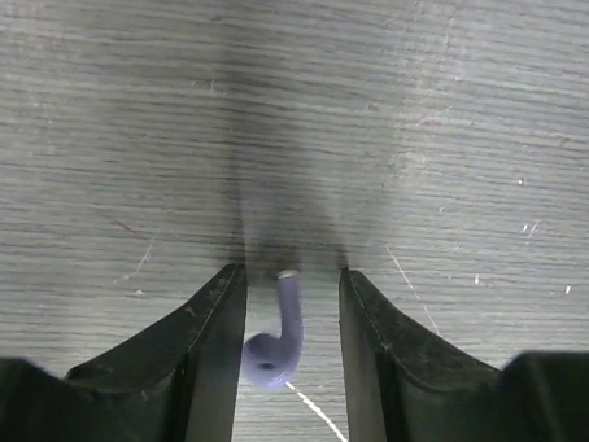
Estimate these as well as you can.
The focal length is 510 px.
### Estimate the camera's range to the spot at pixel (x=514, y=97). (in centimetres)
13.0 cm

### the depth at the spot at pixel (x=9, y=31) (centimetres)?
10.9 cm

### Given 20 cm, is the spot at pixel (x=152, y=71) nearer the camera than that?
yes

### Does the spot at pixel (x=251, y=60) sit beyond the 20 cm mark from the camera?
no

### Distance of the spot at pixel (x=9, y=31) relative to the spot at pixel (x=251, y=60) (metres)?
0.052 m

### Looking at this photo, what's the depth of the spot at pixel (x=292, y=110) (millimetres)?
125 mm

